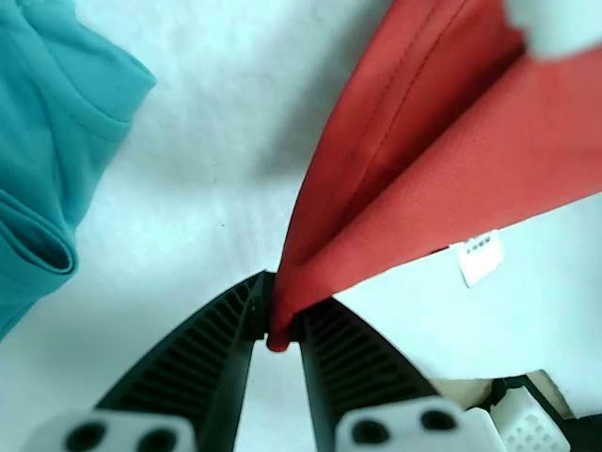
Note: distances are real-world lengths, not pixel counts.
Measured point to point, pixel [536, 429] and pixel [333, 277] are 18.1 cm apart.
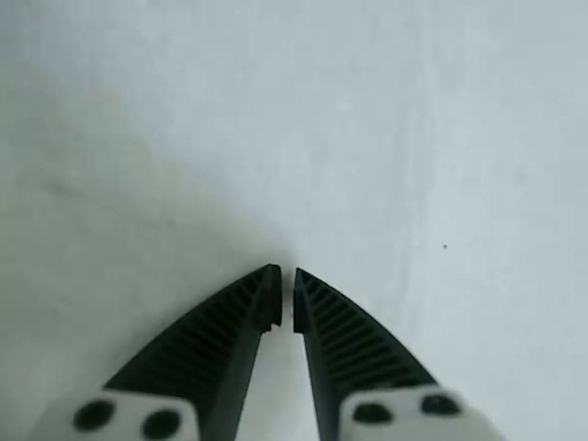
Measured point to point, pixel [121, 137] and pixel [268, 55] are 4.7 cm apart.
